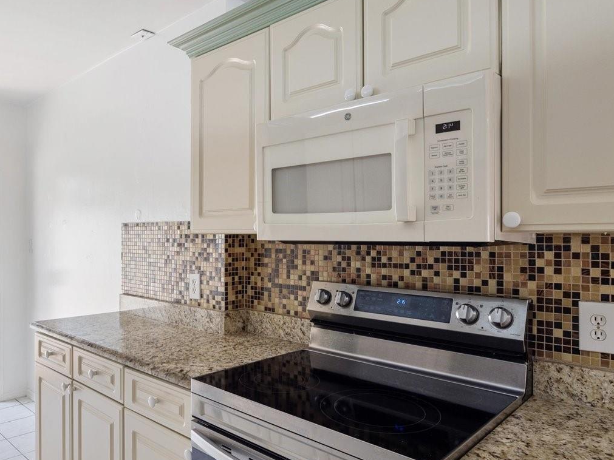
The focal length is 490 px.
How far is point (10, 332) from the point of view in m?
3.73

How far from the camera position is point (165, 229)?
2.51 metres

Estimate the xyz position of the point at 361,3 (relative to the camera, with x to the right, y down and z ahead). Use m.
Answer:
(0.16, -0.68, 1.50)

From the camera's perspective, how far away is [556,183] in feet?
3.88

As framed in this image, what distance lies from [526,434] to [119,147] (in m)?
2.53

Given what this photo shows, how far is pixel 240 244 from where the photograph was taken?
2.21 meters

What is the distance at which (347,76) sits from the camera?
1.53 m

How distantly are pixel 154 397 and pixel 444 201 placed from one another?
3.80ft

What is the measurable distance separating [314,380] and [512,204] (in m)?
0.76

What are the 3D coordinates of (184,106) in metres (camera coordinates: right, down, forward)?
(-0.63, -0.63, 2.41)

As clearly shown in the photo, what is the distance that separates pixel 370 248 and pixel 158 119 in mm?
1431

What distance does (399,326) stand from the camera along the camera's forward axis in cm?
167

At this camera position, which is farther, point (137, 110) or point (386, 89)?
point (137, 110)

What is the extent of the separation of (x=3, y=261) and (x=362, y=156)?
3.51 meters

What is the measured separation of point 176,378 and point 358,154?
0.92 m

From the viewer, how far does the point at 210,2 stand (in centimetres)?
227

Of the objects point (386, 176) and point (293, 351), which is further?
point (293, 351)

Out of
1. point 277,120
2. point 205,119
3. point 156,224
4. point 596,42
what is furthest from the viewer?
point 156,224

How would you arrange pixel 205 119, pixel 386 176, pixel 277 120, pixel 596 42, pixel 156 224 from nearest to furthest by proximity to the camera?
1. pixel 596 42
2. pixel 386 176
3. pixel 277 120
4. pixel 205 119
5. pixel 156 224

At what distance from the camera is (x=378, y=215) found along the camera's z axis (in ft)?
4.61

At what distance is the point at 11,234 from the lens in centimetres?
377

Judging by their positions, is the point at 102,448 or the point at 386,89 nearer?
the point at 386,89

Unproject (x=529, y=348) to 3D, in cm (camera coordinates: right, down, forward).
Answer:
(63, 34, 148)
